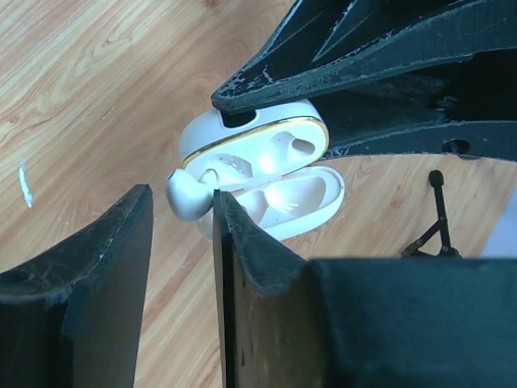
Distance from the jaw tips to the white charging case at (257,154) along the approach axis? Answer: 1.2 cm
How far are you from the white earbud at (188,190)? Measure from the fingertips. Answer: 0.6 cm
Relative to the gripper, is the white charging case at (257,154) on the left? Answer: Nope
